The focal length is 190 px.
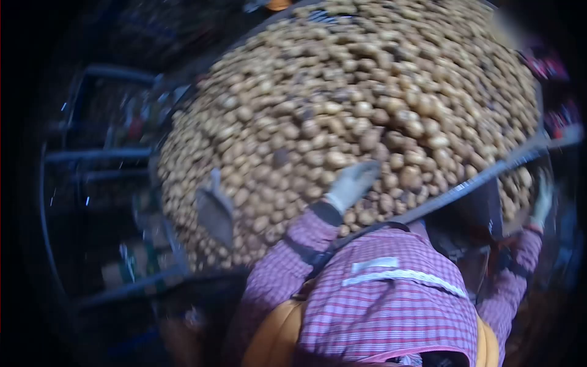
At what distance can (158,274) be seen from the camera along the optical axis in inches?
41.78

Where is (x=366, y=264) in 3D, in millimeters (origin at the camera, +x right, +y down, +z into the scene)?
(90, 111, 245)

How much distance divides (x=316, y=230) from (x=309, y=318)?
21.0 cm

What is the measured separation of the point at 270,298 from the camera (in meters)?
0.236

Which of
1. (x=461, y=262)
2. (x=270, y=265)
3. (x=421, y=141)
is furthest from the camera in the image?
(x=461, y=262)

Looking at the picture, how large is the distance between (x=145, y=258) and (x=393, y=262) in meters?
1.621

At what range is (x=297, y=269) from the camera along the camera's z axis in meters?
0.368

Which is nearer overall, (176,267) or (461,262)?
(461,262)

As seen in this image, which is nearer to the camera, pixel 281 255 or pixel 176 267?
pixel 281 255

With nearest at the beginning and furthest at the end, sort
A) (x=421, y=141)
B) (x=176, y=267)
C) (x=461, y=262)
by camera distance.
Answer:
(x=421, y=141) → (x=461, y=262) → (x=176, y=267)

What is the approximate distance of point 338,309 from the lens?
0.181 m

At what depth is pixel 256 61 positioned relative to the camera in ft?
1.795

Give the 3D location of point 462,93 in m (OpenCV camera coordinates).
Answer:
(0.478, -0.286, 0.357)

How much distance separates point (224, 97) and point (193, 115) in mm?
307

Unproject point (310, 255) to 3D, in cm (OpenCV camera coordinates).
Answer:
(1.4, 15.1, 40.4)

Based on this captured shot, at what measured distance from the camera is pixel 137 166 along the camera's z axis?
1740 mm

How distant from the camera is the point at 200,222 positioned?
0.682 meters

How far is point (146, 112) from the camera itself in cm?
158.9

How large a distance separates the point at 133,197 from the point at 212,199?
1.739 metres

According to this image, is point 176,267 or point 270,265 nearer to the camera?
point 270,265

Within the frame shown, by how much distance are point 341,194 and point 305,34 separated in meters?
0.638

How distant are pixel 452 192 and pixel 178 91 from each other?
273.2cm

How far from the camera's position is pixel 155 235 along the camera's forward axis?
41.24 inches
